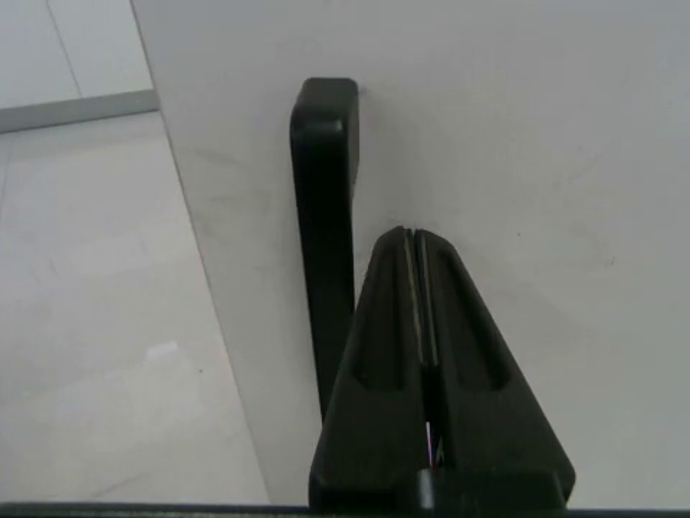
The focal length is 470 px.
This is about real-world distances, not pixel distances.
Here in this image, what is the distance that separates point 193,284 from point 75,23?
1.18 m

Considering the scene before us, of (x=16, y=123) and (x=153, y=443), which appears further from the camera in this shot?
(x=16, y=123)

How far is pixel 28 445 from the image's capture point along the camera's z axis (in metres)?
0.78

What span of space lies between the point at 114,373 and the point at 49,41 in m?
1.34

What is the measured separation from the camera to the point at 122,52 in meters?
1.76

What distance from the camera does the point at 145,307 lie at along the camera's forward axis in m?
1.03

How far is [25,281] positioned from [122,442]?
0.55m

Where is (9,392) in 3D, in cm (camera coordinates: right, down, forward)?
(-59.0, 23.5, 86.3)

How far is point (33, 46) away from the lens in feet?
5.36

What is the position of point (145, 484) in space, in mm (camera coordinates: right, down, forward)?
(-302, 344, 733)

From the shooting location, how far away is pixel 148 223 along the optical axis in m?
1.28

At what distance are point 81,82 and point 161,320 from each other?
1216 millimetres

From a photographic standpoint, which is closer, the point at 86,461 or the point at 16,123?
the point at 86,461

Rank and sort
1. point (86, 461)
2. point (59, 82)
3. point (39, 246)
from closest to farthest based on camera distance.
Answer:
point (86, 461), point (39, 246), point (59, 82)

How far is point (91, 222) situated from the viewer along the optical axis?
129.3 centimetres

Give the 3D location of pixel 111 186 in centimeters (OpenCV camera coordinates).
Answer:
(-69.1, -21.6, 143.8)

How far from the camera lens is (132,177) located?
148.4cm

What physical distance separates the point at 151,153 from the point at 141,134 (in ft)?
0.58

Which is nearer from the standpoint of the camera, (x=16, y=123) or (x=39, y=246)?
(x=39, y=246)

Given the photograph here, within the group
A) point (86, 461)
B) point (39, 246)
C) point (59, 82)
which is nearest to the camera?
point (86, 461)

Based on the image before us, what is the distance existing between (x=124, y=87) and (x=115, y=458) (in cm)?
150.3

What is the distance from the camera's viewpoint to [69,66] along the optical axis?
5.604 ft

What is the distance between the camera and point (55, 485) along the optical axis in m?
0.73
